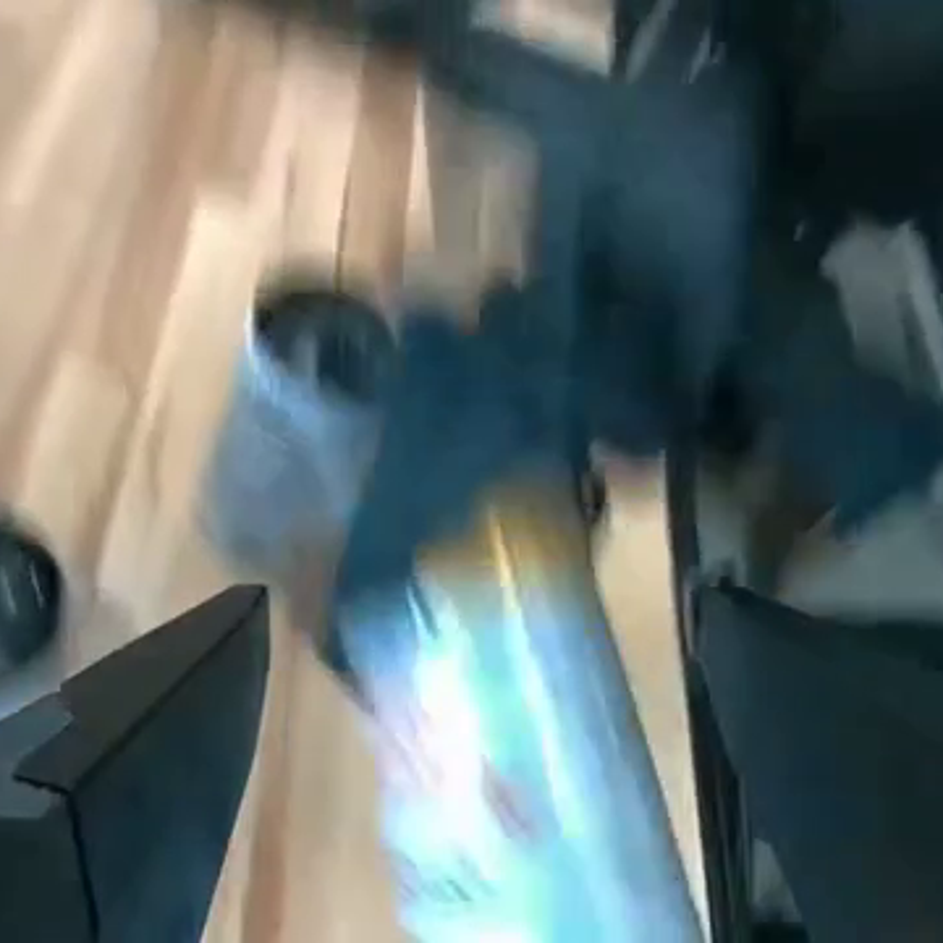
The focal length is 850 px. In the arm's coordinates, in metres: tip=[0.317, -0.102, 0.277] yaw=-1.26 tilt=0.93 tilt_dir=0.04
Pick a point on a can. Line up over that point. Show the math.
Can: at (496, 708)
Going straight down, the gripper lands at: (211, 871)
Gap right in the picture ≈ 0.019 m
Gap up in the picture ≈ 0.004 m
Picture right, in the arm's axes = (cos(yaw), sin(yaw)) = (cos(-1.26), sin(-1.26)) = (0.306, -0.952)
Picture up, in the arm's axes = (-sin(yaw), cos(yaw)) = (0.952, 0.306)
Move = gap right × picture right + gap up × picture up = 0.019 × (0.306, -0.952) + 0.004 × (0.952, 0.306) = (0.010, -0.017) m
New position = tip + move = (0.317, -0.102) + (0.010, -0.017) = (0.327, -0.119) m
Length of the move = √(0.010² + (-0.017)²) = 0.01972 m
Lined up before moving (within 0.02 m)? 0.01972 < 0.02, so yes
